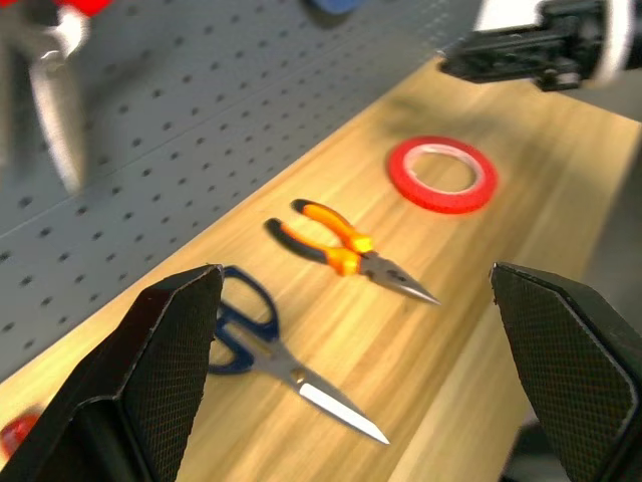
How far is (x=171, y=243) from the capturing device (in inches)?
13.04

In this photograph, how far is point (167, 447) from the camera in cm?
6.9

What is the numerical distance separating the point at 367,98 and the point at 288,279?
270 mm

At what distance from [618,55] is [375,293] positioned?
235 mm

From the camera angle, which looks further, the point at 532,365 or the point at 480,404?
the point at 480,404

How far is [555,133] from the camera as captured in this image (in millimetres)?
463

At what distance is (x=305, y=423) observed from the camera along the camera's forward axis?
250 mm

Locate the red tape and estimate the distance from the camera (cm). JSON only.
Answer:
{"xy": [443, 175], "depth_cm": 40.5}

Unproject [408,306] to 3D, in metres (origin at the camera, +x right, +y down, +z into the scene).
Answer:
(0.069, 0.050, 0.306)

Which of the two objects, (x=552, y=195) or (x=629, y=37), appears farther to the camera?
(x=552, y=195)

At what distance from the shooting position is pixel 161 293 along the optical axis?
0.078 meters

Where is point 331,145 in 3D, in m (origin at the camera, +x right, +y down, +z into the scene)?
(0.012, -0.107, 0.433)

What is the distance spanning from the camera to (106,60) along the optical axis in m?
0.220

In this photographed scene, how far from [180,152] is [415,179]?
0.222m

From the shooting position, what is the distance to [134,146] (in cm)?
26.5

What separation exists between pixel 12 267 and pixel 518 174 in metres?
0.442

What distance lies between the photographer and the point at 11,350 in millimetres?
267

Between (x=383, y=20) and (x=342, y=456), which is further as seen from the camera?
(x=383, y=20)
